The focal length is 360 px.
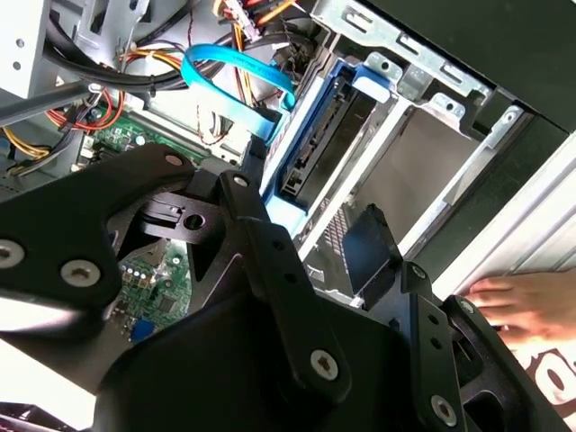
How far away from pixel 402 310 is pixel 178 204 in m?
0.069

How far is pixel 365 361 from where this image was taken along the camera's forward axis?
78 millimetres

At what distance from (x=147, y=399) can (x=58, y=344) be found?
1.9 cm

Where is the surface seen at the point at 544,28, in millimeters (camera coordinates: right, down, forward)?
(97, -70, 132)

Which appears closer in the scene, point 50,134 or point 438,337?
point 438,337

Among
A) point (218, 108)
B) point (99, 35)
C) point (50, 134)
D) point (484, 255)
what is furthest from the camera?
point (484, 255)

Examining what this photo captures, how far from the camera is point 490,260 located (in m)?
0.391

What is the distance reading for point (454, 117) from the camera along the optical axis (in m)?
0.164

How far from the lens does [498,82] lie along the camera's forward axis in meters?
0.141

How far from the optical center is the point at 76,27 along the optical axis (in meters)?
0.280

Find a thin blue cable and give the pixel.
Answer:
[238,76]

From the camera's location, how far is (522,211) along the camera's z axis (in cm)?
36.3

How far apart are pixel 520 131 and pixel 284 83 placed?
4.88 inches

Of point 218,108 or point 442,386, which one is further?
point 218,108

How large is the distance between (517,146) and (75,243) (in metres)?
0.169

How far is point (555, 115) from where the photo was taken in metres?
0.147

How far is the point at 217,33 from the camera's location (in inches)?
11.21

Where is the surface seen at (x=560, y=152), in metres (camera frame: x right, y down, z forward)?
(0.260, -0.059, 0.335)

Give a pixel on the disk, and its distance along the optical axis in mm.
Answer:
[315,153], 179 mm
